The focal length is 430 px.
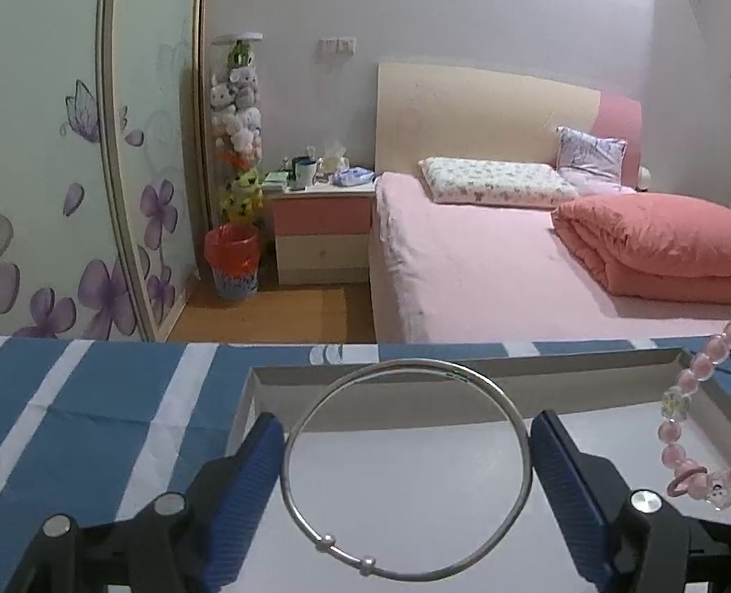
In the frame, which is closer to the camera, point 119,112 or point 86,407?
point 86,407

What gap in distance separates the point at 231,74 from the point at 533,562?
76.98 inches

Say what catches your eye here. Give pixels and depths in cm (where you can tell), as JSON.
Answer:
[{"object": "thin silver bangle", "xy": [335, 547]}, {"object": "white tray", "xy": [584, 373], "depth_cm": 26.5}, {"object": "bracelet", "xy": [677, 402]}, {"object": "nightstand", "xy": [321, 236], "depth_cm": 185.0}, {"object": "pink bed", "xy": [515, 270], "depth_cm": 114.9}]

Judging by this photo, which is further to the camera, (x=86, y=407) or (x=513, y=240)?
(x=513, y=240)

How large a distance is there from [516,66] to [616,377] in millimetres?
2042

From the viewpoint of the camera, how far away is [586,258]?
119.6 centimetres

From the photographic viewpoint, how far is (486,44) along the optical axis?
1759mm

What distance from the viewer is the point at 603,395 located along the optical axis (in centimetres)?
26.2

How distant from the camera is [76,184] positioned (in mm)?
989

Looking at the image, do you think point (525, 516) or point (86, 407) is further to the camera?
point (86, 407)

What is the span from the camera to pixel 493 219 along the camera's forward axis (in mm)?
1511

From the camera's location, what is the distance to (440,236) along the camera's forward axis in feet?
4.42

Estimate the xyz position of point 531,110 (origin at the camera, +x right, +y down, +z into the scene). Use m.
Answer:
(0.799, -0.936, 1.844)

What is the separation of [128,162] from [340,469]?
1426mm

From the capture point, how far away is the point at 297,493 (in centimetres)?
20.7

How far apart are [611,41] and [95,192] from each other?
246.3 centimetres

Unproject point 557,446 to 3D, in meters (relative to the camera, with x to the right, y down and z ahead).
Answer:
(0.044, 0.035, 0.087)

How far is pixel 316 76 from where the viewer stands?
1.83 metres
